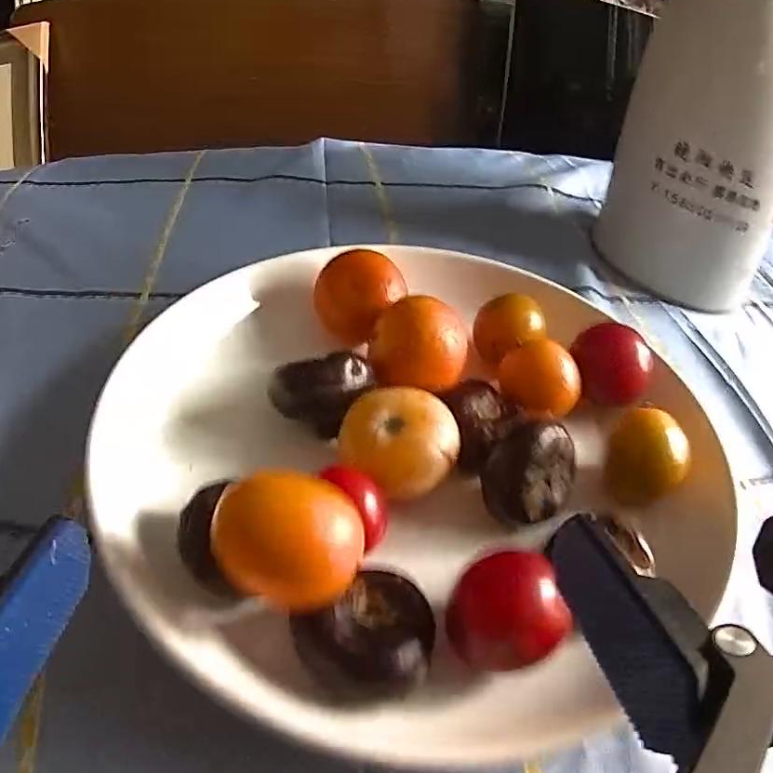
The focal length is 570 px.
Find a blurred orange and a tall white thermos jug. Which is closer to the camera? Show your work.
Blurred orange: pixel (287, 541), depth ≈ 13.8 cm
Tall white thermos jug: pixel (701, 160), depth ≈ 29.9 cm
Depths: 13.8 < 29.9
Answer: blurred orange
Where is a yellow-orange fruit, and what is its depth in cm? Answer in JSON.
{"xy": [650, 455], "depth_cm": 19.7}
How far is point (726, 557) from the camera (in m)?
0.158
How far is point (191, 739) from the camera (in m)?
0.145
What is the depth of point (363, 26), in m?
0.941
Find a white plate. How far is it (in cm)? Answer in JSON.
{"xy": [180, 402], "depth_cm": 23.9}
